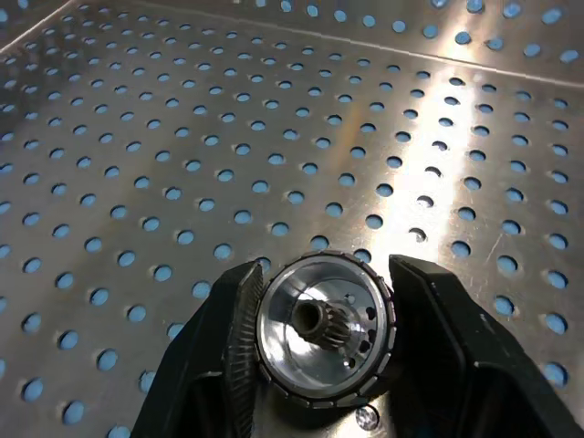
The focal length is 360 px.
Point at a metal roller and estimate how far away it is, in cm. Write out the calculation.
Pixel: (322, 339)
Endpoints: (326, 251), (326, 406)
Size in the image = 406 − 251 = 155 px
Physical size ≈ 3.8 cm
Depth = focal length × physical size / size in the image = 360 × 3.8 / 155 = 8.8 cm
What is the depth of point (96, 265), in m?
0.134
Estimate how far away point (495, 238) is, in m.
0.128
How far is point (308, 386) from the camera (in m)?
0.084
